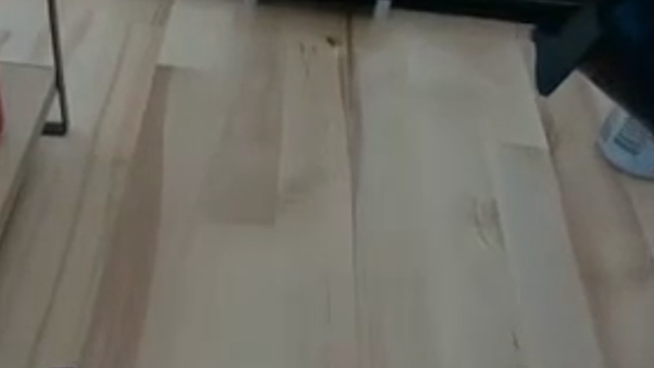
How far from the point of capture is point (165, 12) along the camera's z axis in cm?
60.6

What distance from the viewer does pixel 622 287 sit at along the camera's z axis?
1.502 feet

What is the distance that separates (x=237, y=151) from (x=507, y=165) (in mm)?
180

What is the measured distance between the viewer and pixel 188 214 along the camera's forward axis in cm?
44.5

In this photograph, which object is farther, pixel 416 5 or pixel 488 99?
pixel 416 5

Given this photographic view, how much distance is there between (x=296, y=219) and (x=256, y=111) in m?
0.106

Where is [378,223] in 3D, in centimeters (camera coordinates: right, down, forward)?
(3.0, 2.5, 46.5)

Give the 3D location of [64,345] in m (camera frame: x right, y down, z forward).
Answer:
(-0.131, 0.080, 0.362)

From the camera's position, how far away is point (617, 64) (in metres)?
0.287

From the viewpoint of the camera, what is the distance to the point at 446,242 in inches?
18.21

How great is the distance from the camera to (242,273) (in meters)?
0.418

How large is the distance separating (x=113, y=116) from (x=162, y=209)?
9.4 cm

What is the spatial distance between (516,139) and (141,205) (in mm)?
266

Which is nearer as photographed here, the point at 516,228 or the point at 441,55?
the point at 516,228

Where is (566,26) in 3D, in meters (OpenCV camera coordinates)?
(0.090, -0.059, 0.313)

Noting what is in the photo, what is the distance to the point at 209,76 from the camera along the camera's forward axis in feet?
1.812

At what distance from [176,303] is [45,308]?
0.068 meters

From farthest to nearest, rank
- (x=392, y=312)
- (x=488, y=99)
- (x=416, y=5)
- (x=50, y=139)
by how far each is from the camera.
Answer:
(x=416, y=5) → (x=488, y=99) → (x=50, y=139) → (x=392, y=312)

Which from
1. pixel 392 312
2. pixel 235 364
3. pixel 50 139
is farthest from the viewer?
pixel 50 139

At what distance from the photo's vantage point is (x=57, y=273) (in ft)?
1.299

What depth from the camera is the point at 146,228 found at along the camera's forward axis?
43.1 cm

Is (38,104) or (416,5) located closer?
(38,104)

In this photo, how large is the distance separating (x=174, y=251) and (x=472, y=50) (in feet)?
1.055
